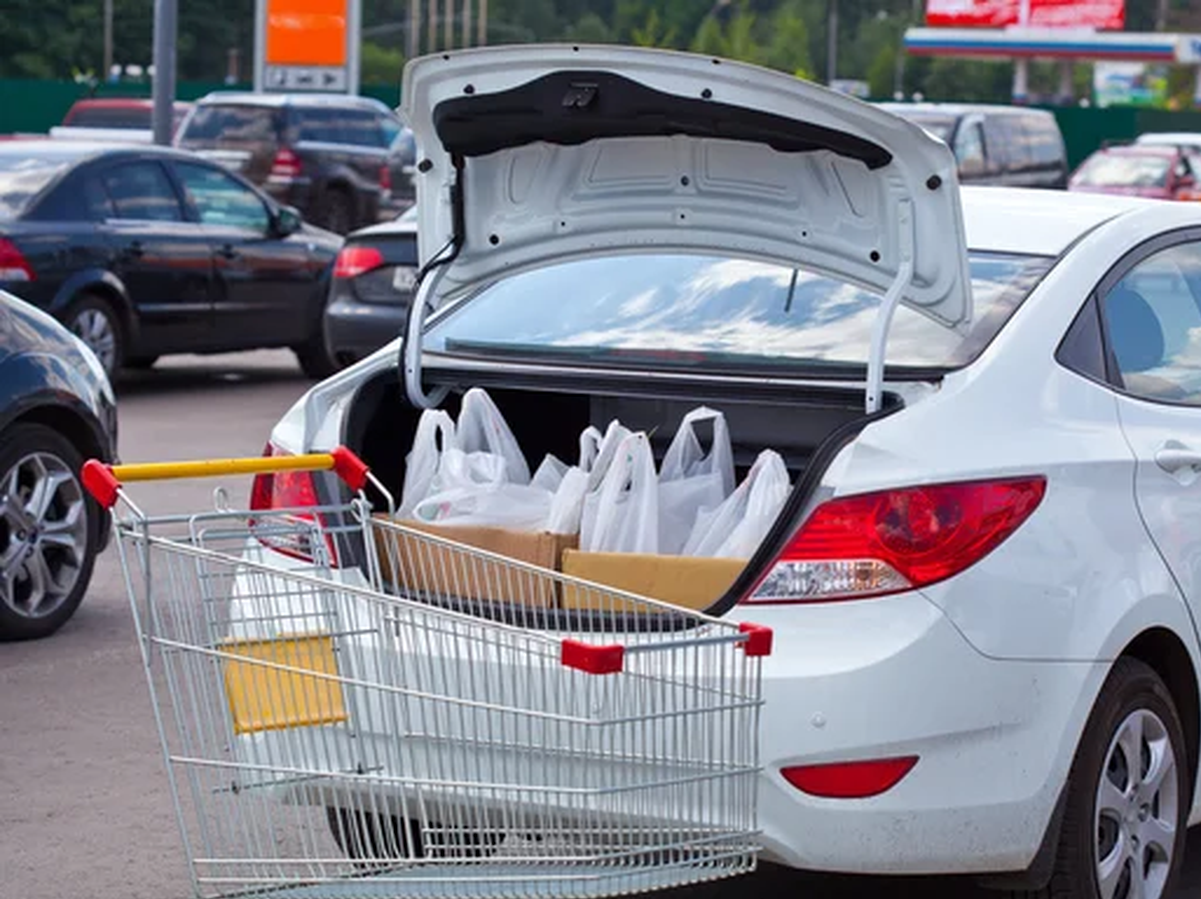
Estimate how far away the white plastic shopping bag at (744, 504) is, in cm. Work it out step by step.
Opposite edges: (778, 453), (709, 557)
Physical size ≈ 24.8 cm
Size in pixels = √((778 - 709)² + (557 - 453)²) = 125 px
Focal length ≈ 2500 px
Depth = focal length · physical size / size in pixels = 2500 · 24.8 / 125 = 496.0 cm
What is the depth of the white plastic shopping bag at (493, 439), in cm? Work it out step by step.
Opposite edges: (467, 391), (523, 484)
Physical size ≈ 23.7 cm
Size in pixels = √((523 - 467)² + (484 - 391)²) = 109 px
Depth = focal length · physical size / size in pixels = 2500 · 23.7 / 109 = 543.6 cm
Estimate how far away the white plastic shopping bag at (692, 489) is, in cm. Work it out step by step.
Opposite edges: (687, 413), (684, 551)
Physical size ≈ 28.9 cm
Size in pixels = √((687 - 684)² + (551 - 413)²) = 138 px
Depth = focal length · physical size / size in pixels = 2500 · 28.9 / 138 = 523.6 cm
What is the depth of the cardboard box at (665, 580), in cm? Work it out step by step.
Opposite edges: (561, 572), (735, 582)
Physical size ≈ 33.2 cm
Size in pixels = √((735 - 561)² + (582 - 572)²) = 174 px
Depth = focal length · physical size / size in pixels = 2500 · 33.2 / 174 = 477.0 cm
